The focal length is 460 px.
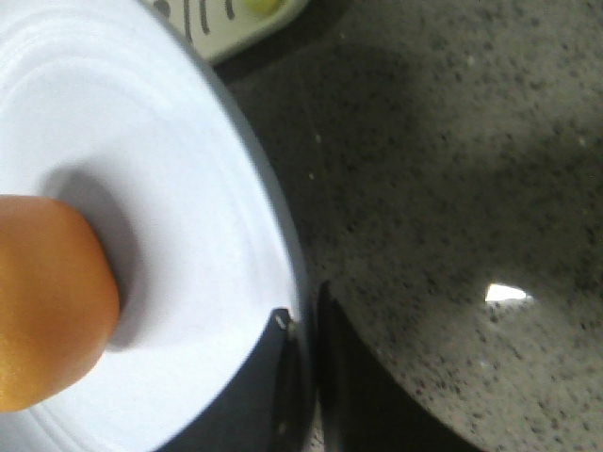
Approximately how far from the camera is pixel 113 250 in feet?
0.558

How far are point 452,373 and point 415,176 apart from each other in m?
0.073

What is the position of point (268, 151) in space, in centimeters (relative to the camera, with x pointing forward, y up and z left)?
(20.9, 2.9, 1.4)

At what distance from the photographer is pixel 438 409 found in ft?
0.578

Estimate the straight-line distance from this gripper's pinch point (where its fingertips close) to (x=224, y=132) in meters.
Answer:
0.060

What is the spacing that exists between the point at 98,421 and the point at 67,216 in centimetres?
8.7

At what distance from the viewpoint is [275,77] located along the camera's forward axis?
20.0 centimetres

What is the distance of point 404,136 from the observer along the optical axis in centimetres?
16.9

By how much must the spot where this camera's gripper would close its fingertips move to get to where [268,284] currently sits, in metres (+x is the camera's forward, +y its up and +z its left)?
(0.018, 0.012, 0.012)

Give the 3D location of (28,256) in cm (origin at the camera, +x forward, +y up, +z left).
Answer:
(14.5, -1.3, 8.4)

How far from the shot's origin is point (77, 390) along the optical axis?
0.637ft

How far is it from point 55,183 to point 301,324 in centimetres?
12.5

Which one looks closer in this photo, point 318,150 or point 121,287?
point 121,287

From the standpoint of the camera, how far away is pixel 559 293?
14.7 cm

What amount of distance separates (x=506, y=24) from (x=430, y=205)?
0.062 metres

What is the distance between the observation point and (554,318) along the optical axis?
0.487 feet

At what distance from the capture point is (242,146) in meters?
0.111

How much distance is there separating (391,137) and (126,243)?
0.103 m

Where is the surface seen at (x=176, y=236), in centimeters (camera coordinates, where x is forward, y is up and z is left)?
(15.2, -0.7, 4.0)

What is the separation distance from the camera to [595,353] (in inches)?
5.62

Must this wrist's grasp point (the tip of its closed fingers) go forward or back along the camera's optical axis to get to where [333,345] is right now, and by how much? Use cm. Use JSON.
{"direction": "back", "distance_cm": 2.5}

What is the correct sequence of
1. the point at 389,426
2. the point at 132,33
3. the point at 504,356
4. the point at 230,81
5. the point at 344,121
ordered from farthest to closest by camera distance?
the point at 230,81 > the point at 344,121 > the point at 504,356 > the point at 132,33 > the point at 389,426

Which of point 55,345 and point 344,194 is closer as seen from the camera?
point 55,345

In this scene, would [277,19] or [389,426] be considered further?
[277,19]

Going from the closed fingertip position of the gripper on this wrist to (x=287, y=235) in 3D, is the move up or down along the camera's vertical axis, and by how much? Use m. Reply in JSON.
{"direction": "up", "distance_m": 0.027}

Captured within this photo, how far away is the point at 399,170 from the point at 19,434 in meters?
0.204

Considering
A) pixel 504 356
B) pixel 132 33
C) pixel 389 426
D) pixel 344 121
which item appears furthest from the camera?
pixel 344 121
